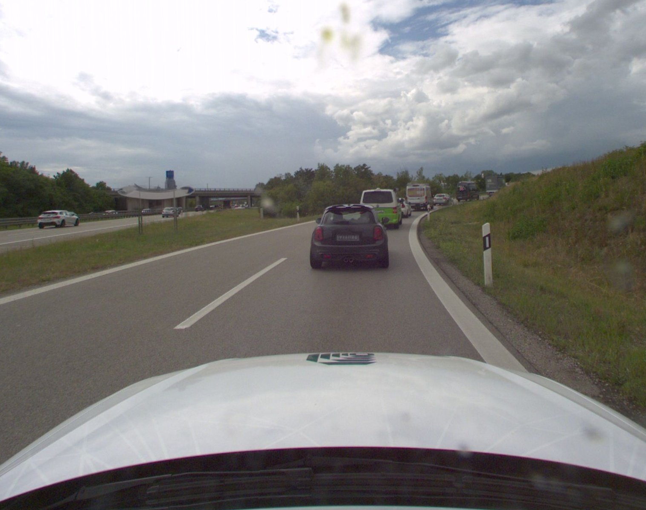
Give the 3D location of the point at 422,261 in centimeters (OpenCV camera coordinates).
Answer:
(239, 12, 995)

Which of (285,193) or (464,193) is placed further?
(285,193)

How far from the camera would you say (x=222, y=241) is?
1593 cm

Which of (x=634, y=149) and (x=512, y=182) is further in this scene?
(x=512, y=182)

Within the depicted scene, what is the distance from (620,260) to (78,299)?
1042 cm

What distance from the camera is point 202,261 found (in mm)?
10920

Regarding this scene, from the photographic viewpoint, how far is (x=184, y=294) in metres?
7.00

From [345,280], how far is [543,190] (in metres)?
13.6

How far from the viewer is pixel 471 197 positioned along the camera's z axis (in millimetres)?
58009

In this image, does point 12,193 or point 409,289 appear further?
point 12,193

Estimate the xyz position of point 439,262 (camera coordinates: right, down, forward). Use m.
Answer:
(2.82, 0.15, 10.08)

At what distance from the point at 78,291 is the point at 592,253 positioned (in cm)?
1098

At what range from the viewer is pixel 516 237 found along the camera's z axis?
14.9 meters

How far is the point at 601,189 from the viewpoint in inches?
525

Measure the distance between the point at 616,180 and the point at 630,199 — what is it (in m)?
2.94

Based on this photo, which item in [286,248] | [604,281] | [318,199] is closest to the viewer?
[604,281]

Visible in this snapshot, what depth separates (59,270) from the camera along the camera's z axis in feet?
32.1

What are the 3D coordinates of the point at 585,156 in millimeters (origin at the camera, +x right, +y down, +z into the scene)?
(12251, -4526, 18527)

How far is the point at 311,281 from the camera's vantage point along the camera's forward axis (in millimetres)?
7982

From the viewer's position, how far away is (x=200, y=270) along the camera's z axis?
9.39 metres

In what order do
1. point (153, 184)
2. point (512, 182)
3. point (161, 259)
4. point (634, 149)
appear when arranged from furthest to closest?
point (512, 182)
point (153, 184)
point (634, 149)
point (161, 259)

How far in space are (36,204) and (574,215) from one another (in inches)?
3251

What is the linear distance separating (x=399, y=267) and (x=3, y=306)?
22.9 ft
